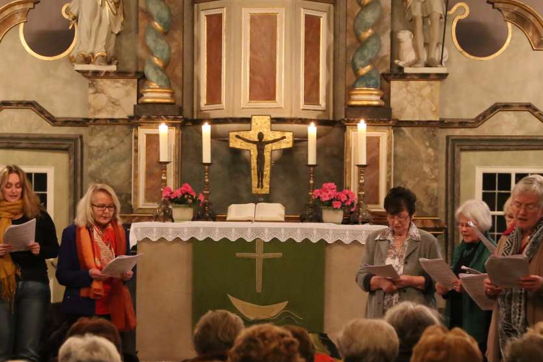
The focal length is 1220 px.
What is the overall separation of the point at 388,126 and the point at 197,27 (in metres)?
2.28

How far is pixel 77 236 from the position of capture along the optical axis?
303 inches

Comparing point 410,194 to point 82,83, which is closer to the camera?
point 410,194

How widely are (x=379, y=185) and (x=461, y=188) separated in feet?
3.44

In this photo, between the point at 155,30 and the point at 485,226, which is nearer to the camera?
the point at 485,226

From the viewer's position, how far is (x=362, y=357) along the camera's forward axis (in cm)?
471

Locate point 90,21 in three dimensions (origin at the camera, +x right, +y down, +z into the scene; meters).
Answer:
(-1.89, -1.66, 12.78)

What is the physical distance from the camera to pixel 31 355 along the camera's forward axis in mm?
7738

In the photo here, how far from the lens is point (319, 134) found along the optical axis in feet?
42.3

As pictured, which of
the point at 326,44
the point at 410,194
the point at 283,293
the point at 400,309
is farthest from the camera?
the point at 326,44

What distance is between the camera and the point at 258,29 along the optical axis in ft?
41.1

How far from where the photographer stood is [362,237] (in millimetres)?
10611

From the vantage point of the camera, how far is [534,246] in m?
6.29

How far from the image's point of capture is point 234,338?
5.18 m

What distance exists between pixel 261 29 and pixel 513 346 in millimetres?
8355

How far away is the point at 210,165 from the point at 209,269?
2660mm

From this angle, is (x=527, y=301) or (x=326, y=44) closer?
(x=527, y=301)

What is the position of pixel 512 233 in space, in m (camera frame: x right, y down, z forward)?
(1.29, 0.28, 6.58)

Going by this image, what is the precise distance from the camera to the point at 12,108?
42.6 ft

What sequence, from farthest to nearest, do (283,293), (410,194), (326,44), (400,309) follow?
(326,44) > (283,293) > (410,194) > (400,309)

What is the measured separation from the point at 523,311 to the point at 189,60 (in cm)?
752

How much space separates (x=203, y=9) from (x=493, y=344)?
716 centimetres

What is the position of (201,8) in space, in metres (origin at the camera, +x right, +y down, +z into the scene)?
(-0.74, -1.80, 12.89)
